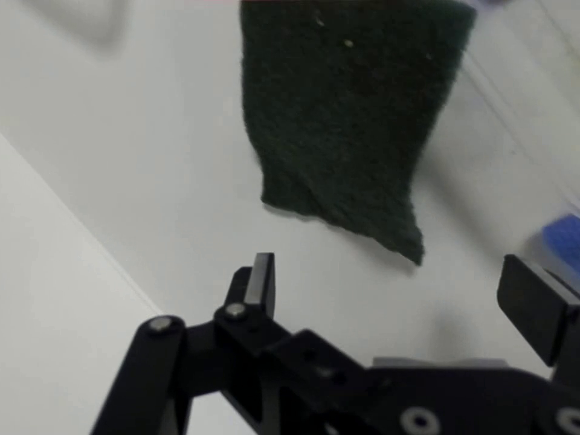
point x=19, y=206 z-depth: 46.0 cm
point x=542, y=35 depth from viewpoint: 19.7 cm
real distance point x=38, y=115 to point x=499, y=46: 41.0 cm
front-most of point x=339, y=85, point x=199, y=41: point x=339, y=85
